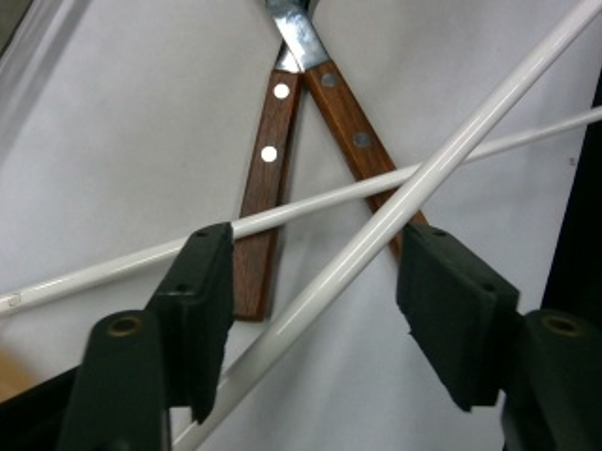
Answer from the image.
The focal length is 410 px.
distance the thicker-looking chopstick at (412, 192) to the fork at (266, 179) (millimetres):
70
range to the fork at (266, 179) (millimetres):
151
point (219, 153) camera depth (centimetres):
16.5
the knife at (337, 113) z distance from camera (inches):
6.1
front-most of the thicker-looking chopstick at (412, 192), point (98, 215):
thicker-looking chopstick at (412, 192)
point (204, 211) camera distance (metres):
0.160
